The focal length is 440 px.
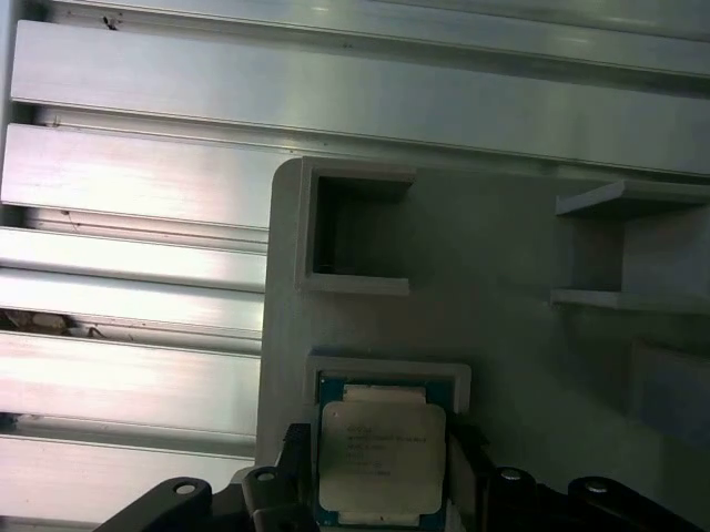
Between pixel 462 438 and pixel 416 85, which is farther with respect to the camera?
pixel 416 85

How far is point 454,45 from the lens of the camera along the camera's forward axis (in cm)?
17.1

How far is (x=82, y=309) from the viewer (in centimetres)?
16.8

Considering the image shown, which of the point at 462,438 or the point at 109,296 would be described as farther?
the point at 109,296

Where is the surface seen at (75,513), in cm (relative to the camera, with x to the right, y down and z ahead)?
(-10.7, 9.4, 16.8)

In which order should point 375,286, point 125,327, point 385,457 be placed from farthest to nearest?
point 125,327, point 385,457, point 375,286

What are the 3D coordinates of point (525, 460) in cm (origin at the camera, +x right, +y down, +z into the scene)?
(6.5, 7.2, 16.6)

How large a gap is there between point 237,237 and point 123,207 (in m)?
0.045

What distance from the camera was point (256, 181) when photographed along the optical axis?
0.168 meters

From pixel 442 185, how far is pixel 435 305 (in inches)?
1.76

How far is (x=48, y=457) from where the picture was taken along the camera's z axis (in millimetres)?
168

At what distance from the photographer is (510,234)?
16.4 cm

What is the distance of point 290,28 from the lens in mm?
169

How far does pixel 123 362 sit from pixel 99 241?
48 millimetres

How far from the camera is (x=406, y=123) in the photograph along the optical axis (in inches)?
6.69

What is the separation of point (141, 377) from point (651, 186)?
0.611 feet

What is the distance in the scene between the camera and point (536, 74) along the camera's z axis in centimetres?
17.2

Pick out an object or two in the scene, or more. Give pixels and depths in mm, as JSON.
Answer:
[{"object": "cpu", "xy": [379, 444], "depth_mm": 149}, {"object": "grey plastic holder block", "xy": [510, 367], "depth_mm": 165}]
